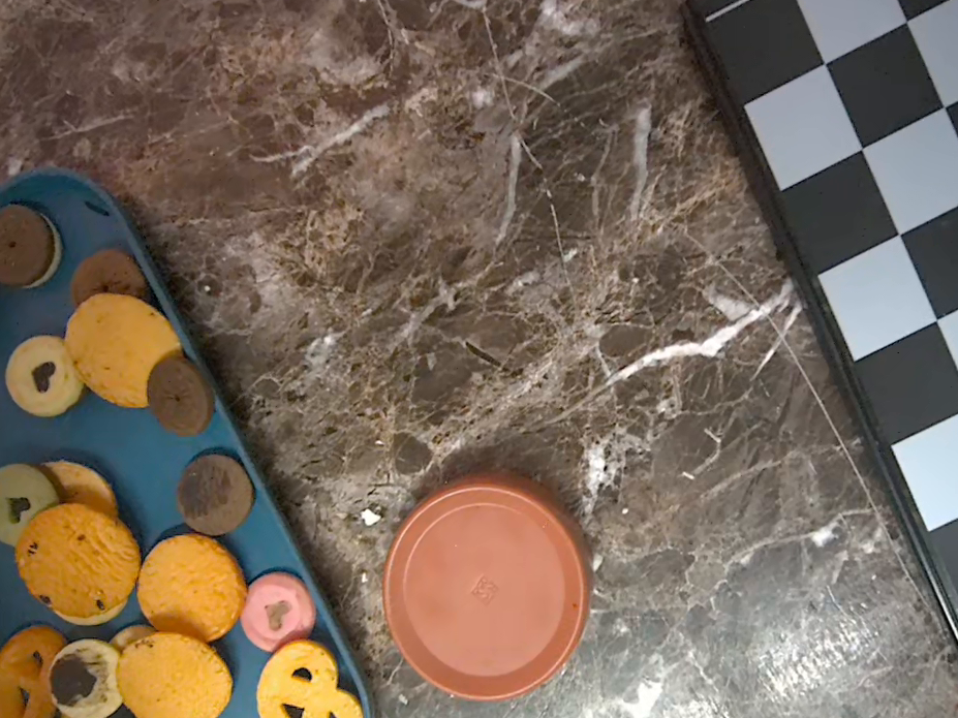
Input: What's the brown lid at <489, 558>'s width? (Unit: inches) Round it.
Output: Around 3 inches.
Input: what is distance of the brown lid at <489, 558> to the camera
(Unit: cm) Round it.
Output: Around 27 centimetres.
